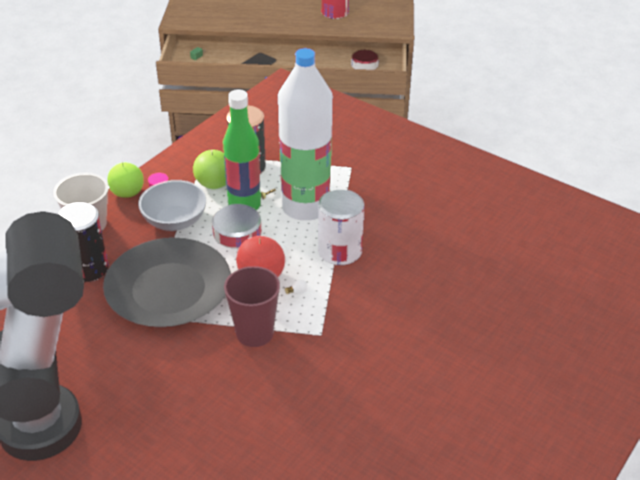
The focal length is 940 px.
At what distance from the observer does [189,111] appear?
294.0 cm

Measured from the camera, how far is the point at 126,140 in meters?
3.357

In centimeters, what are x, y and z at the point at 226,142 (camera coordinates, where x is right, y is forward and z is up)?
(-15.8, 159.2, 16.4)

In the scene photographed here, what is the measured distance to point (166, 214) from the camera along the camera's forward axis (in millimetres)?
1671

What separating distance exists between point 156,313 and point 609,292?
733 millimetres

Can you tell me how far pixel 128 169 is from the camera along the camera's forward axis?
5.508 ft

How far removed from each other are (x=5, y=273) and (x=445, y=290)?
2.356 feet

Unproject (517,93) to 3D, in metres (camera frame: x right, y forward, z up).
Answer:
(0.753, 3.599, 0.559)

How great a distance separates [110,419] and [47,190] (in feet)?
6.391

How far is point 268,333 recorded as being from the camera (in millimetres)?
1435

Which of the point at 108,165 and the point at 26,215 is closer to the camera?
the point at 26,215

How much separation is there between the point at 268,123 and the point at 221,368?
638mm

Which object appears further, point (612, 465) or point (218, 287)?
point (218, 287)

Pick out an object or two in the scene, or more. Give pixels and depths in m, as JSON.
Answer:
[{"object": "can", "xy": [236, 225], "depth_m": 1.603}, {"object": "bottle", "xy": [305, 139], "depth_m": 1.549}]

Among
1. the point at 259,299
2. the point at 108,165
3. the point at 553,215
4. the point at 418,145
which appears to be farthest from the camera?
the point at 108,165

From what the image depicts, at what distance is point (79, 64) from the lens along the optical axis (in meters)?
3.732

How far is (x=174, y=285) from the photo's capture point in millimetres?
1539

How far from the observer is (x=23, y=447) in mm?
1268
